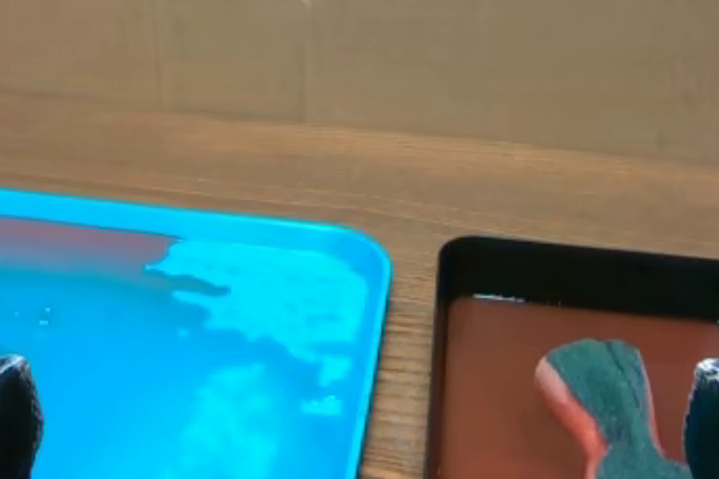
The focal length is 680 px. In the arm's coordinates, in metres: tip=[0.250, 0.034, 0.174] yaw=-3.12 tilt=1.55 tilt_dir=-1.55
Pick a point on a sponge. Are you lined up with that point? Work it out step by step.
Sponge: pixel (628, 413)
Where the gripper would land if lowered straight down: below the image
Gap right in the image ≈ 0.124 m
Gap up in the image ≈ 0.150 m
Image right, in the arm's axes = (cos(yaw), sin(yaw)) = (cos(-3.12), sin(-3.12)) = (-1.000, -0.022)
Image up, in the arm's axes = (-sin(yaw), cos(yaw)) = (0.022, -1.000)
Move = gap right × image right + gap up × image up = 0.124 × (-1.000, -0.022) + 0.150 × (0.022, -1.000) = (-0.121, -0.153) m
Target = tip + move = (0.250, 0.034) + (-0.121, -0.153) = (0.129, -0.119) m
Distance to move = √((-0.121)² + (-0.153)²) = 0.195 m
Lined up (within 0.02 m)? 0.195 ≥ 0.02, so no
